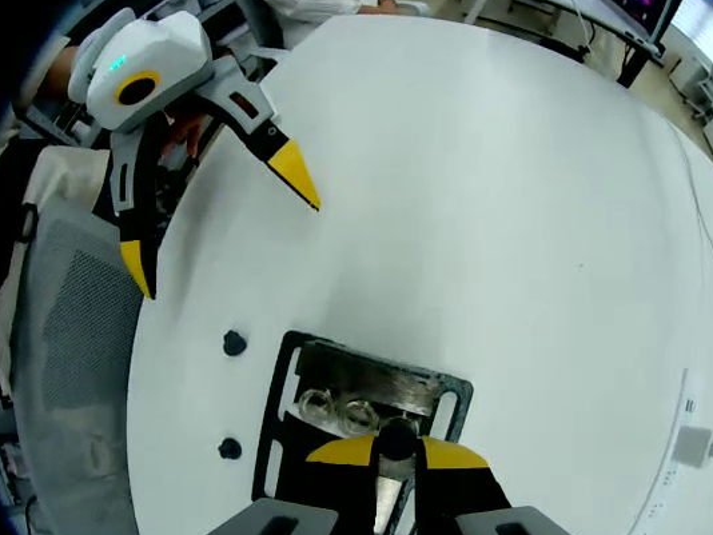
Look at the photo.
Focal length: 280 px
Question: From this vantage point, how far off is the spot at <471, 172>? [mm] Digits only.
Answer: 216

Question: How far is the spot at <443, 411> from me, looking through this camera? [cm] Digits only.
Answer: 16.6

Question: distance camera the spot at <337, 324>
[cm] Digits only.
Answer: 19.6

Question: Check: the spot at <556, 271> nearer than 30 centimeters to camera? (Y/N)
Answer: Y.

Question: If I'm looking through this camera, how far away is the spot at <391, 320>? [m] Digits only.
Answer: 0.191

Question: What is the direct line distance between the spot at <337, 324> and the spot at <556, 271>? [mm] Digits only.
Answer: 173

